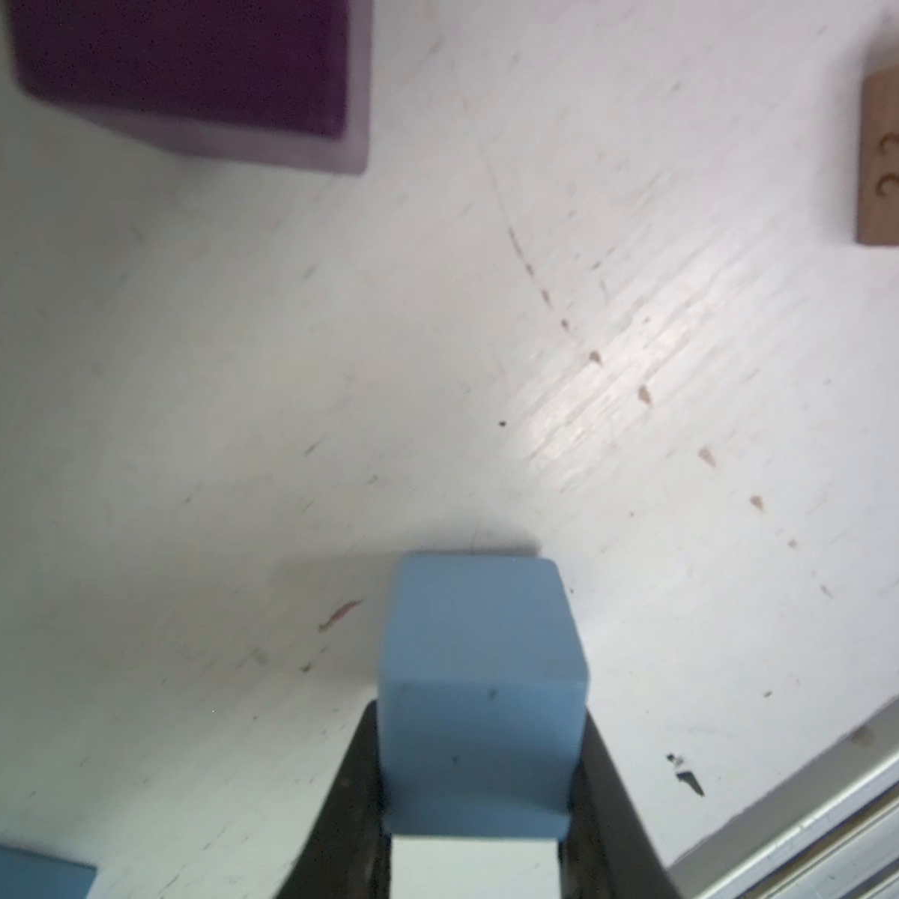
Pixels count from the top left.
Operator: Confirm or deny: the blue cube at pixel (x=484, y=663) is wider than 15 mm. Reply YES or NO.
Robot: YES.
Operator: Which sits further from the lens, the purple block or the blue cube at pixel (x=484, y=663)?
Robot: The blue cube.
